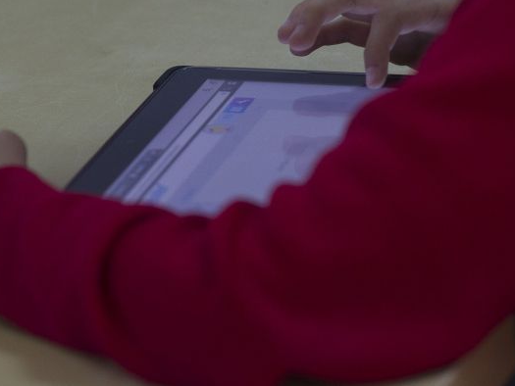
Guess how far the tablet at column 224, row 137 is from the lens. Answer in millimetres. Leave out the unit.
1084
